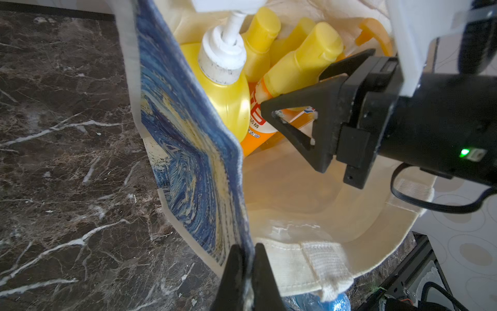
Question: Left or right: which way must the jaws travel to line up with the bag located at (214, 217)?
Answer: Left

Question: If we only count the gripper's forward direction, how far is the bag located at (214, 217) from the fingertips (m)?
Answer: 0.025 m

